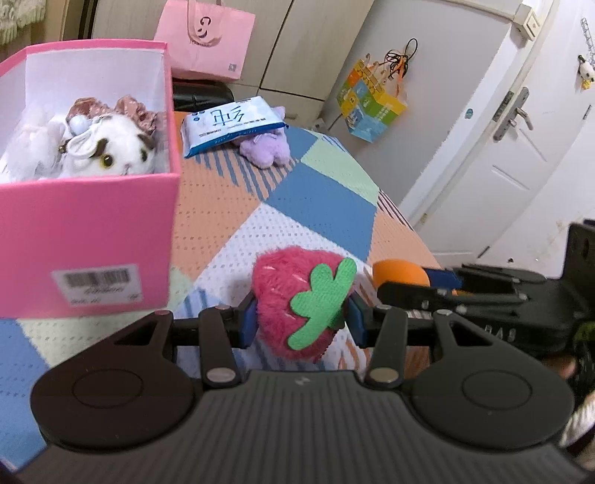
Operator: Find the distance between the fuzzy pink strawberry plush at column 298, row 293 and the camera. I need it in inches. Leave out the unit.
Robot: 5.0
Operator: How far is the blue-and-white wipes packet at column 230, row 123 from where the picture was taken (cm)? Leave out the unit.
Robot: 30.9
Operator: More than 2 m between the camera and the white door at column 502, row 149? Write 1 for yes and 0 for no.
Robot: 0
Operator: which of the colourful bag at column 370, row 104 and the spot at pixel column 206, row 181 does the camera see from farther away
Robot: colourful bag at column 370, row 104
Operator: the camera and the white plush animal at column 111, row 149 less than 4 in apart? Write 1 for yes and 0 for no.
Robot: 0
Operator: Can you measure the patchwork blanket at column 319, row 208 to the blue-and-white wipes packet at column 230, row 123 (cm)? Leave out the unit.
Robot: 14.9
